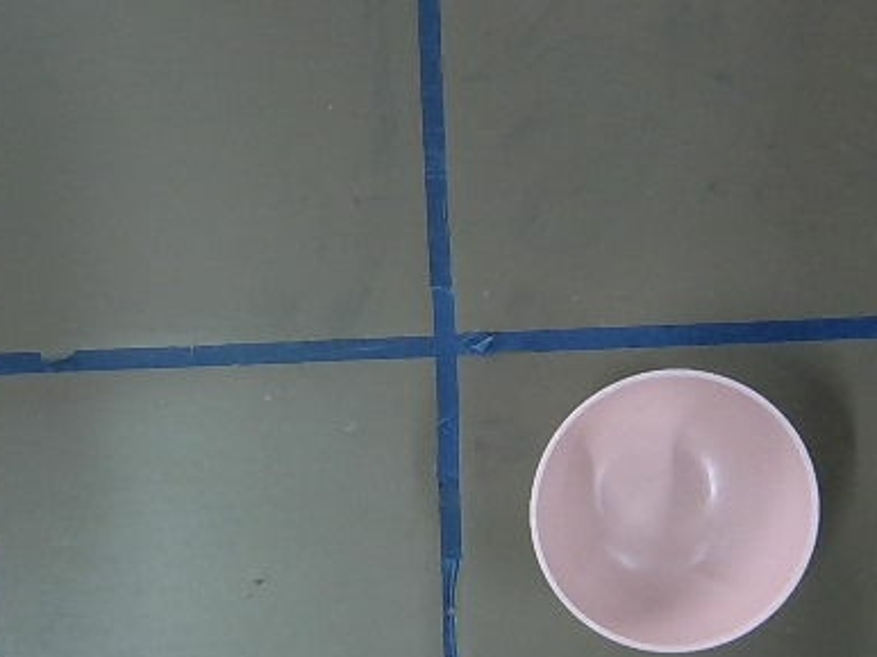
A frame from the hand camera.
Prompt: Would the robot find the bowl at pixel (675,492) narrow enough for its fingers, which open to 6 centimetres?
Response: No.

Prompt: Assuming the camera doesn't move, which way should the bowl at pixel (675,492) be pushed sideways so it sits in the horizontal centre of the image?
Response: Left.

